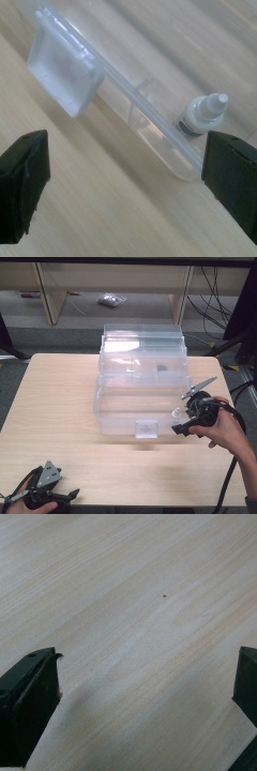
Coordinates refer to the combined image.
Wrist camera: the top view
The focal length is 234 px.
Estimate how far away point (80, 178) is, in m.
0.235
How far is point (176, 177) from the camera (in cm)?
23.2
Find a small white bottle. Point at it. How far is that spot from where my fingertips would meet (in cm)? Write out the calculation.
Where the fingertips would meet: pixel (122, 142), depth ≈ 11.2 cm
Small white bottle: pixel (202, 113), depth ≈ 17.7 cm
Forward = object depth − fingertip depth = 17.7 − 11.2 = 6.5 cm
Right of the fingertips ≈ 6.6 cm
Down from the fingertips ≈ -1.7 cm
Straight-line distance = √(forward² + right² + down²) = √(6.5² + 6.6² + (-1.7)²) = 9.4 cm
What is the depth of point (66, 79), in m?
0.194
